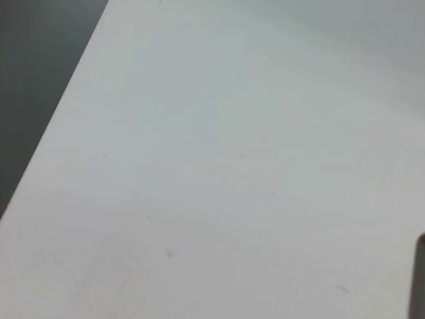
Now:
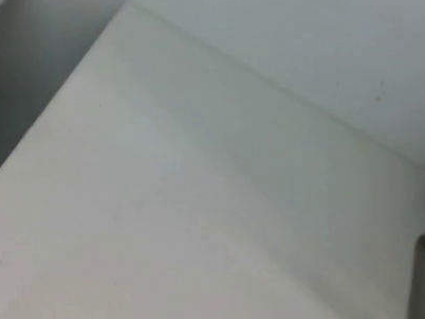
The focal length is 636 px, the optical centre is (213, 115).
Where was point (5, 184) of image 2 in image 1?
[81, 84]
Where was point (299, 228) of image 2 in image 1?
[418, 74]
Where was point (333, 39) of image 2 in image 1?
out of view
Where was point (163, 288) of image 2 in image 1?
[289, 151]
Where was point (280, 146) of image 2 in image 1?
[365, 7]
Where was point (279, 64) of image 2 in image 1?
out of view
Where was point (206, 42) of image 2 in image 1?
out of view
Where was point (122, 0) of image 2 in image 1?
out of view
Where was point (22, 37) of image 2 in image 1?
out of view
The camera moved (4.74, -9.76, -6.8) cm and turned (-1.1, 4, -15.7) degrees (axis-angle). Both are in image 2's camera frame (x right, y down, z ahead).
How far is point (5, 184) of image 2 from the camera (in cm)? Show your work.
In image 1: (81, 84)
Lens distortion: small
Without the rotation = (81, 84) rotated by (1.1, -4, 15.7) degrees = (50, 30)
Parallax in y = 30 − 184 = -154 px
Pixels from centre = 30 − 115 = -85 px
Depth = (focal length × move down − pixels from centre × move ahead) ÷ parallax = (636 × (-9.76) − (-85) × (-6.8)) ÷ (-154) = (-6207.36 − 578) ÷ (-154) = -6785.36 ÷ (-154) = 44.1 cm
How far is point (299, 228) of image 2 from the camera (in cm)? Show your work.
In image 1: (418, 74)
Lens distortion: small
Without the rotation = (418, 74) rotated by (1.1, -4, 15.7) degrees = (376, 113)
Parallax in y = 113 − 228 = -115 px
Pixels from centre = 113 − 115 = -2 px
Depth = (focal length × move down − pixels from centre × move ahead) ÷ parallax = (636 × (-9.76) − (-2) × (-6.8)) ÷ (-115) = (-6207.36 − 13.6) ÷ (-115) = -6220.96 ÷ (-115) = 54.1 cm
